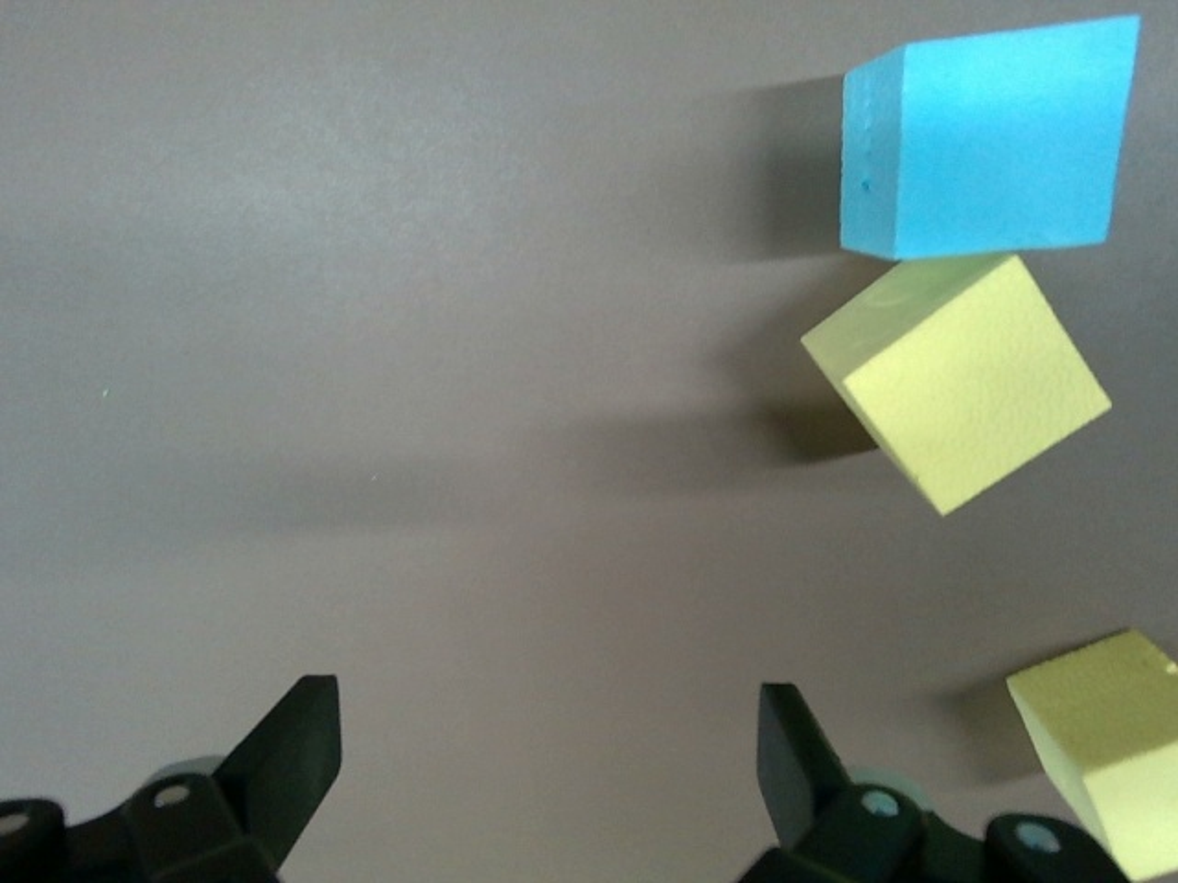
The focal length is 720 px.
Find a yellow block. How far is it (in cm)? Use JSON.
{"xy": [950, 357], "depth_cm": 21.7}
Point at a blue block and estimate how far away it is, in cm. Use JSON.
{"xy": [980, 138], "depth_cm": 19.8}
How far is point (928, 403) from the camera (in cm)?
22.2
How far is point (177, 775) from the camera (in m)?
0.109
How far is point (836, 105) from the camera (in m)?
0.253
